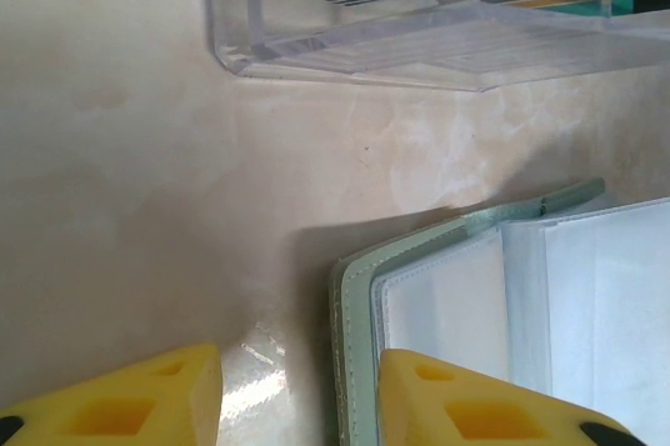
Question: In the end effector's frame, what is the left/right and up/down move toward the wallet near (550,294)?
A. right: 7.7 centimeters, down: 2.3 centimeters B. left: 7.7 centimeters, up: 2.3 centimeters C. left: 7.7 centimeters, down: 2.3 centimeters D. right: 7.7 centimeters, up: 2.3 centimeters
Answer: A

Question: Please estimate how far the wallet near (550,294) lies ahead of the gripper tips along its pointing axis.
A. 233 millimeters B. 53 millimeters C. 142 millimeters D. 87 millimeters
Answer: B

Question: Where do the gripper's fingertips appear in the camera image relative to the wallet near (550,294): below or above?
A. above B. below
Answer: B

